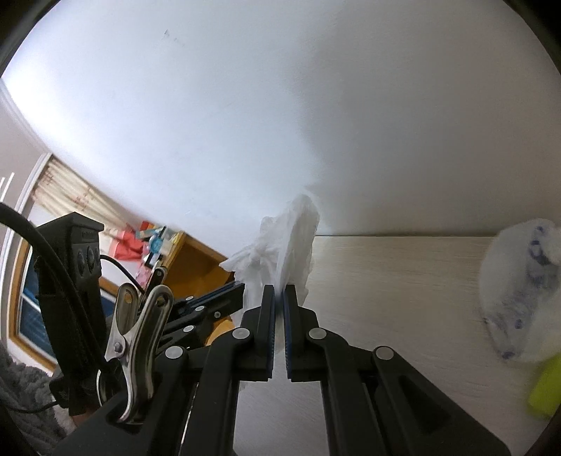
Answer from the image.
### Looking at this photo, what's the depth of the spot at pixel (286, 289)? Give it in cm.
12.2 cm

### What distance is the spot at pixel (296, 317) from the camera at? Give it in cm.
9.4 cm

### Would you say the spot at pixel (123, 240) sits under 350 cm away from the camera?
yes

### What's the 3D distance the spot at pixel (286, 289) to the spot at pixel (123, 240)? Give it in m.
2.074 m

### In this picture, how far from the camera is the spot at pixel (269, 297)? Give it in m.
0.113 m

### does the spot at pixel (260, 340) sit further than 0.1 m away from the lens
no

